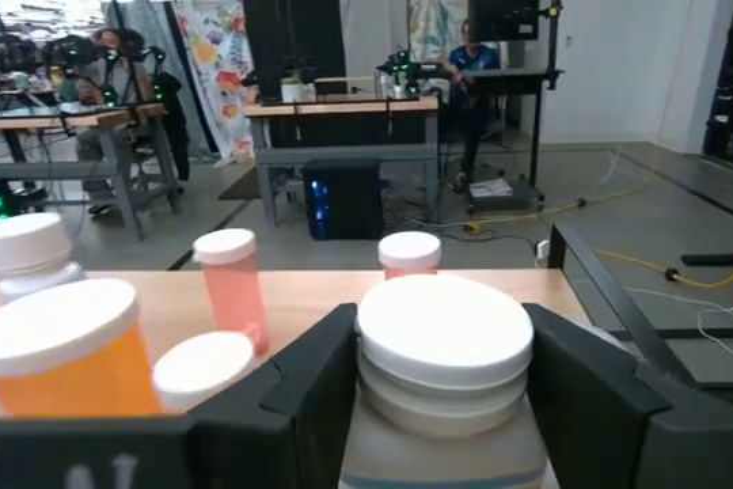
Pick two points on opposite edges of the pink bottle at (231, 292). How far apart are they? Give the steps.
True size ≈ 2.4 cm
Opposite edges: (209, 296), (260, 289)
Size in the image = √((260 − 209)² + (296 − 289)²) = 51 px
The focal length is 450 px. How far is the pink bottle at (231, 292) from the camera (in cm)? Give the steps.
Depth = focal length × true size ÷ size in the image = 450 × 2.4 ÷ 51 = 21.2 cm
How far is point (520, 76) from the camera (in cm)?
291.4
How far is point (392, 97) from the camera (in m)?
2.90
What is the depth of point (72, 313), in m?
0.14
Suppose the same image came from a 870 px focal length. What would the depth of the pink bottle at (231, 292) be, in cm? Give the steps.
Depth = focal length × true size ÷ size in the image = 870 × 2.4 ÷ 51 = 40.9 cm
